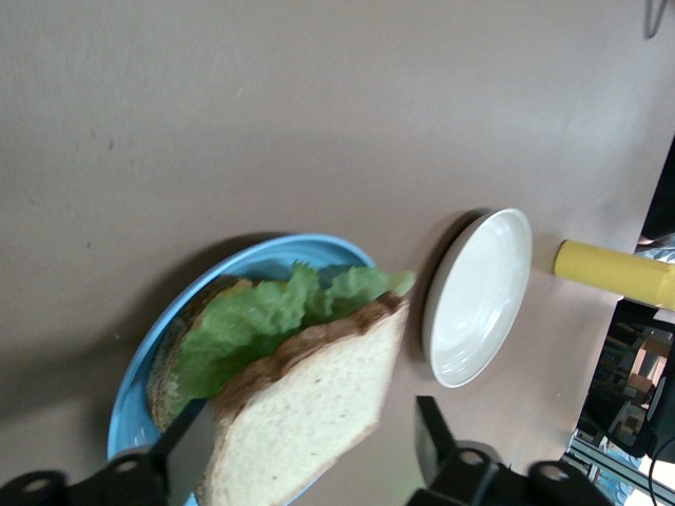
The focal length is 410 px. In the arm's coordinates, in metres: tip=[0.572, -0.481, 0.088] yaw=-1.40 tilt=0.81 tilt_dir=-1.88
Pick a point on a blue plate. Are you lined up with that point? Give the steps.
Blue plate: at (266, 260)
Spot straight below the gripper: (281, 384)
Error right in the picture ≈ 0.040 m (measured in the arm's xy plane; from this camera angle, the point appears left of the landing spot)
Error up in the picture ≈ 0.025 m
Picture right, in the arm's axes = (cos(yaw), sin(yaw)) = (cos(-1.40), sin(-1.40)) = (0.170, -0.985)
Picture up, in the arm's axes = (-sin(yaw), cos(yaw)) = (0.985, 0.170)
Move = error right · picture right + error up · picture up = 0.040 · (0.170, -0.985) + 0.025 · (0.985, 0.170) = (0.031, -0.035) m
Target = tip + move = (0.572, -0.481) + (0.031, -0.035) = (0.603, -0.516) m
Distance to move = √(0.031² + (-0.035)²) = 0.047 m
Lined up (within 0.02 m)? 0.047 ≥ 0.02, so no
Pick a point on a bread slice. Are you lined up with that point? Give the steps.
Bread slice: at (303, 403)
Spot straight below the gripper: (281, 384)
Error right in the picture ≈ 0.010 m
Error up in the picture ≈ -0.018 m
Picture right, in the arm's axes = (cos(yaw), sin(yaw)) = (cos(-1.40), sin(-1.40)) = (0.170, -0.985)
Picture up, in the arm's axes = (-sin(yaw), cos(yaw)) = (0.985, 0.170)
Move = error right · picture right + error up · picture up = 0.010 · (0.170, -0.985) + (-0.018) · (0.985, 0.170) = (-0.016, -0.013) m
Target = tip + move = (0.572, -0.481) + (-0.016, -0.013) = (0.556, -0.494) m
Distance to move = √((-0.016)² + (-0.013)²) = 0.021 m
Lined up (within 0.02 m)? 0.021 ≥ 0.02, so no
